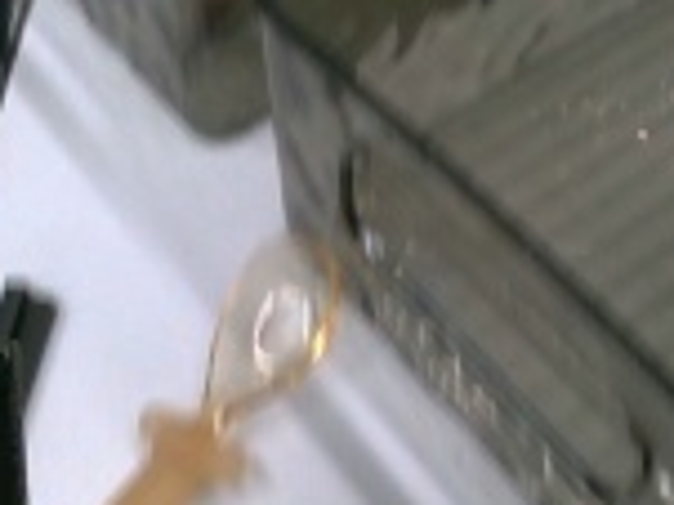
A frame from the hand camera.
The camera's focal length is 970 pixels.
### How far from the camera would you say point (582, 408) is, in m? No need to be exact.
0.17 m

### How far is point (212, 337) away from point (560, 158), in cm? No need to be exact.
11 cm

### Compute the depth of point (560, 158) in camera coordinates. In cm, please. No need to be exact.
27 cm

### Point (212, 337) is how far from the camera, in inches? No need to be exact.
9 in

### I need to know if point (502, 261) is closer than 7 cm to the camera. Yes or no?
no

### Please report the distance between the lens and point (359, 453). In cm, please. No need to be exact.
22 cm

